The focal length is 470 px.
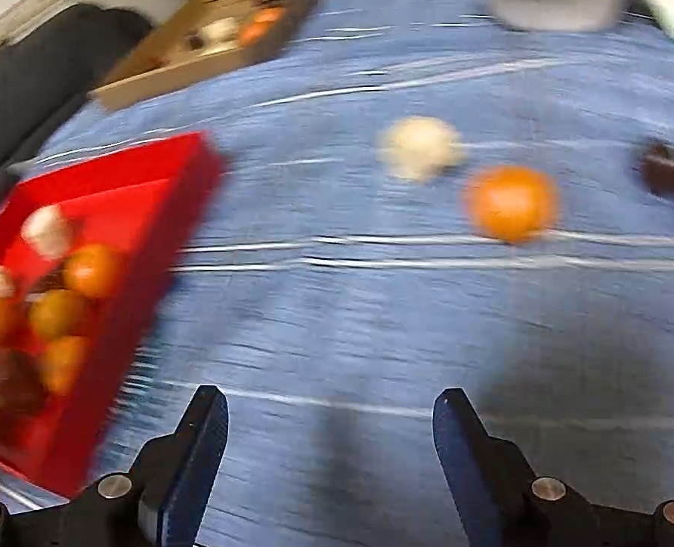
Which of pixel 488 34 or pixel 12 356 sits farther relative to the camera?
pixel 488 34

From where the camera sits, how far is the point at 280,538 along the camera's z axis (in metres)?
0.146

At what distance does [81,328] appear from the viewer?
0.232 metres

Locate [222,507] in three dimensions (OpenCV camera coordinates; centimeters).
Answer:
(-4.4, 9.1, 16.0)

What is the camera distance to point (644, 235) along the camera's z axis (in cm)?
17.8

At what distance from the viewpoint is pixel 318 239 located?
238mm

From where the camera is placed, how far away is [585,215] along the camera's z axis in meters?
0.196

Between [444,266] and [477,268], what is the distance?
0.015m

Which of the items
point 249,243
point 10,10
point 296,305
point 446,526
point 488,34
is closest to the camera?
point 446,526

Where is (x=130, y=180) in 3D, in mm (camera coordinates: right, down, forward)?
(-163, -74, 337)

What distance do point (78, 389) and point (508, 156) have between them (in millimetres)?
247

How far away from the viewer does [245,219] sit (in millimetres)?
268

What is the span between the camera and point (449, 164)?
0.800 ft

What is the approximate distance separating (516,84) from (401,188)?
0.115 m

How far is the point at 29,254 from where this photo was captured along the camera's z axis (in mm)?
335

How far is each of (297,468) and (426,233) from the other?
122 mm

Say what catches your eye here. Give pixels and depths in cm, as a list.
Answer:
- pale fruit (422, 146): 22.1 cm

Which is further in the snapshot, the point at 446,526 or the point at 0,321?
the point at 0,321
